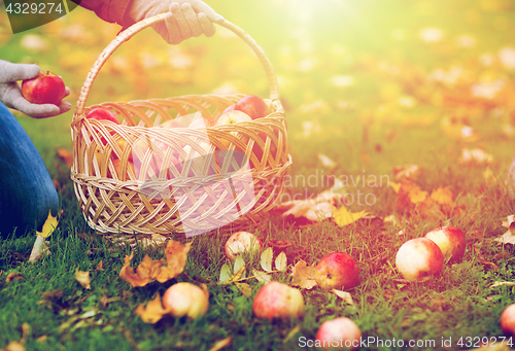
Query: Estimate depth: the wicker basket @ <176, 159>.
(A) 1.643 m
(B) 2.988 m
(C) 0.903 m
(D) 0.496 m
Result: C
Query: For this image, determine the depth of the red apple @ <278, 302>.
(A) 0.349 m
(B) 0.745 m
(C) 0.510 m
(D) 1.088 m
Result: B
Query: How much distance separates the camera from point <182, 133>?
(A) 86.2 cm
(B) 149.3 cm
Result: A
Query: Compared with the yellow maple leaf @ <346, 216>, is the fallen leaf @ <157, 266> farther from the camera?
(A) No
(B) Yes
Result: A
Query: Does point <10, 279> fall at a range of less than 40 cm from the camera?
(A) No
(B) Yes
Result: A
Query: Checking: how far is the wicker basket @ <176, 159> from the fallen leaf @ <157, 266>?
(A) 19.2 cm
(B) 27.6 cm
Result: A
